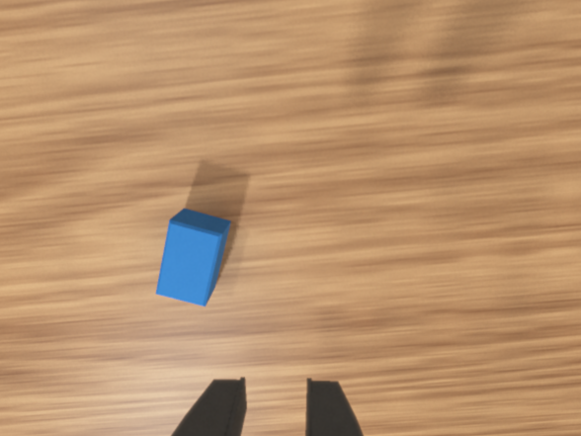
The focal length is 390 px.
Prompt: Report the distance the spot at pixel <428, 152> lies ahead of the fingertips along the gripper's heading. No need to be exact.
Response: 3 inches in the pointing direction.

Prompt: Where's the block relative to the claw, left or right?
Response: Left, judging by the image.

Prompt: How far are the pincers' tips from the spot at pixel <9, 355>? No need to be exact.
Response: I estimate 7 inches.

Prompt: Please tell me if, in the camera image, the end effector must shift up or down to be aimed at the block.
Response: Direction: up.

